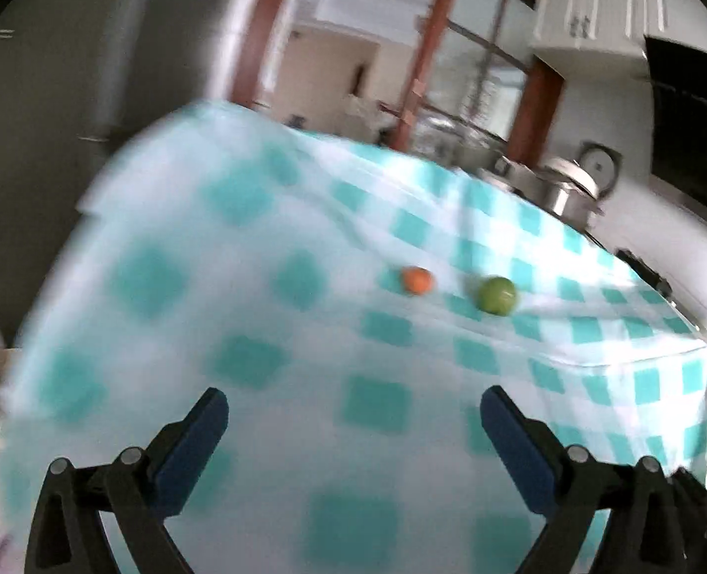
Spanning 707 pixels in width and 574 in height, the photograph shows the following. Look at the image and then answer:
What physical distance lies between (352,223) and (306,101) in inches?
141.28

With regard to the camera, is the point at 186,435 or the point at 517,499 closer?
the point at 186,435

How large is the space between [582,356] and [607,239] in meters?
0.98

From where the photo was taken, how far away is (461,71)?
1.33 m

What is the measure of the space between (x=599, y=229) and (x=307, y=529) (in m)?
1.44

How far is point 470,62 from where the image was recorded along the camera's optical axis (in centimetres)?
129.1

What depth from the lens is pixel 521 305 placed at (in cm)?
46.9

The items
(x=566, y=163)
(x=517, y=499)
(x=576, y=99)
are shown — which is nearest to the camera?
(x=517, y=499)

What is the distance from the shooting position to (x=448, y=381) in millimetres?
291

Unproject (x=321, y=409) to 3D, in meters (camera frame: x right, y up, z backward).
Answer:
(-0.025, -0.096, -0.226)

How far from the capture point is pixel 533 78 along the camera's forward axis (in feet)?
3.87

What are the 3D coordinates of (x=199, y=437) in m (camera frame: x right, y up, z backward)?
(-0.048, -0.046, -0.077)

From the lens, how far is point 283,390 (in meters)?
0.23

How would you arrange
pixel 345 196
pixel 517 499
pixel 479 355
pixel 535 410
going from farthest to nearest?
pixel 345 196, pixel 479 355, pixel 535 410, pixel 517 499

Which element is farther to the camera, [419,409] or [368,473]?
[419,409]

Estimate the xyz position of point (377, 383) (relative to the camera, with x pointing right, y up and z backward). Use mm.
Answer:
(21, -87, -266)

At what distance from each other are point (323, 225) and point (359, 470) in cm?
25.0

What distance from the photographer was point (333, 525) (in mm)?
147

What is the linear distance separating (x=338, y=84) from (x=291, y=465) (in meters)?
4.26

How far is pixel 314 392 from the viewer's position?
0.788 ft

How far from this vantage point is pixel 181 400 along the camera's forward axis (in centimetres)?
19.2

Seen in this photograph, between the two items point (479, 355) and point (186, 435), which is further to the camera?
point (479, 355)

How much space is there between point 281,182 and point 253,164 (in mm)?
44
